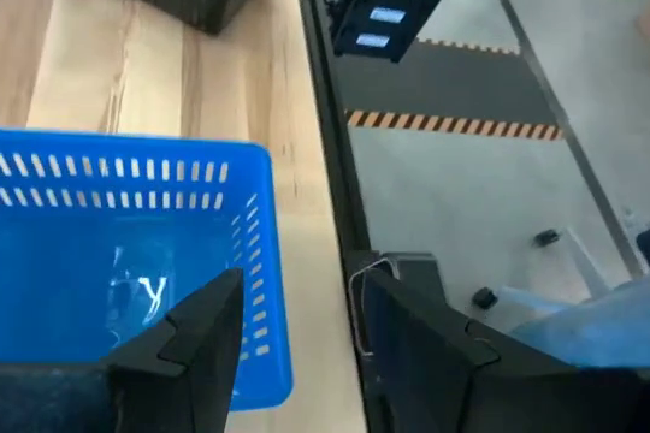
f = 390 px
How far does the hand need to go straight ahead to be even with the blue basket at pixel (68,271)? Give it in centimetres. Just the number.
8.4

which way to nudge the arm for the blue basket at pixel (68,271), left or right
left

